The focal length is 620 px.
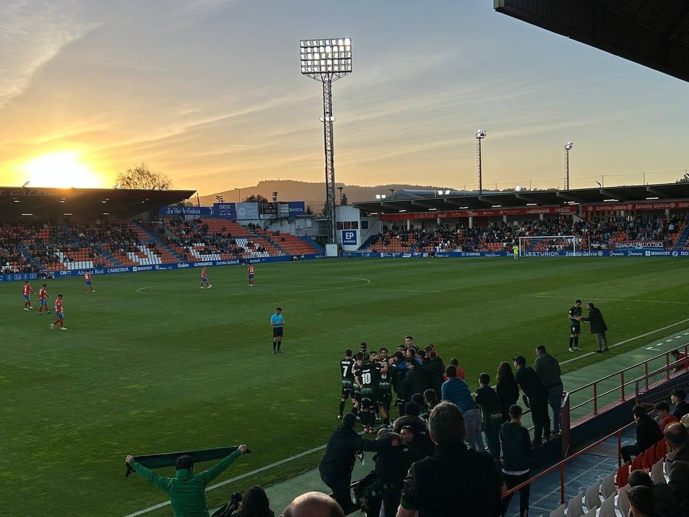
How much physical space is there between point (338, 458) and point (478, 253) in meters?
67.0

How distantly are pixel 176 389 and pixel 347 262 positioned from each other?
5345 cm

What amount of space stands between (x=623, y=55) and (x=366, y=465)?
9.92m

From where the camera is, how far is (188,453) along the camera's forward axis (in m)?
7.62

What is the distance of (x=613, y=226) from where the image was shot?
6878 centimetres

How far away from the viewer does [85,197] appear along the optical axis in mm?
63212

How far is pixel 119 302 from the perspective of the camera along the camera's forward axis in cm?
3559

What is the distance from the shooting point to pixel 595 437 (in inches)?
455

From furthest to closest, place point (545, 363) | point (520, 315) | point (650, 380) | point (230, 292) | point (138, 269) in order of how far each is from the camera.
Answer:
point (138, 269) > point (230, 292) > point (520, 315) > point (650, 380) > point (545, 363)

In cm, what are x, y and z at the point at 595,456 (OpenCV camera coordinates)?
(429, 340, 1052)

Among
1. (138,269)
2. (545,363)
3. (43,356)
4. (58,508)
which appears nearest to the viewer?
(58,508)

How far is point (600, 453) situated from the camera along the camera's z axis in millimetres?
10362

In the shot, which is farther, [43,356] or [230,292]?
[230,292]

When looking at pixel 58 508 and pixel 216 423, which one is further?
pixel 216 423

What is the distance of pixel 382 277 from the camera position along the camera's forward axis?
46210mm

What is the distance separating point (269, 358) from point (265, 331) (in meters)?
5.00

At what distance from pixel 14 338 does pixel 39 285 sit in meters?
29.1

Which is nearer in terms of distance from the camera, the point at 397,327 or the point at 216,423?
the point at 216,423

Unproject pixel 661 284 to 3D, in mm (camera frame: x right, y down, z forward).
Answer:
(18321, 1514, 35492)

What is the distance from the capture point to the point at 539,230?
73263mm

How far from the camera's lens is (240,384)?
16.1 meters

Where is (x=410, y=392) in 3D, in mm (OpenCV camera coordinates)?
(1243, 2548, 11700)

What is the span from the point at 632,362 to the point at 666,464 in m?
11.1
